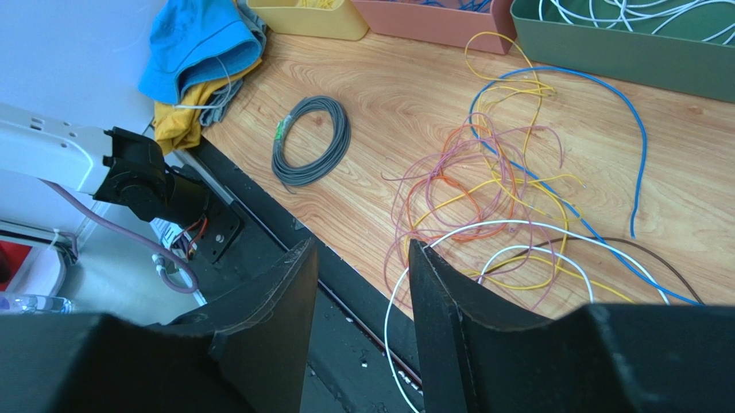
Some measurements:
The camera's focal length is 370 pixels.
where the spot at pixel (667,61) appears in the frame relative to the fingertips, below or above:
above
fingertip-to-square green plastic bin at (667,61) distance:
27.2 cm
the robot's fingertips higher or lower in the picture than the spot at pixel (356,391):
higher
